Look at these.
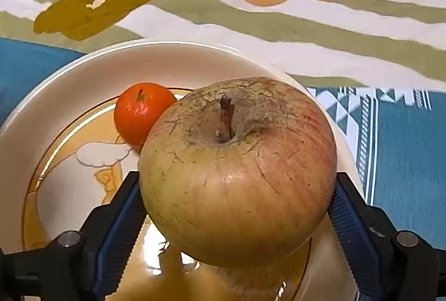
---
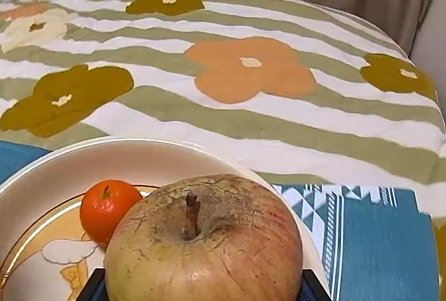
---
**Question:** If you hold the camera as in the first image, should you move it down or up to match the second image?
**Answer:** up

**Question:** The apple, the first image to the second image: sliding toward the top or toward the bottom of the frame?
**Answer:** toward the bottom

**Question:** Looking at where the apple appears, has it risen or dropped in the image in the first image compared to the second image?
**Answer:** risen

